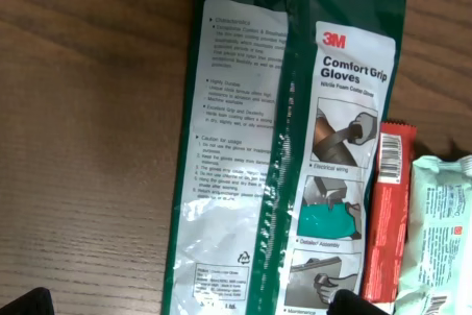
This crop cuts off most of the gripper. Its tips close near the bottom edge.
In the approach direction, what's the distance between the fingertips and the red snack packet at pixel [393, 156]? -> 138 mm
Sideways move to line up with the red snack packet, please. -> right 136 mm
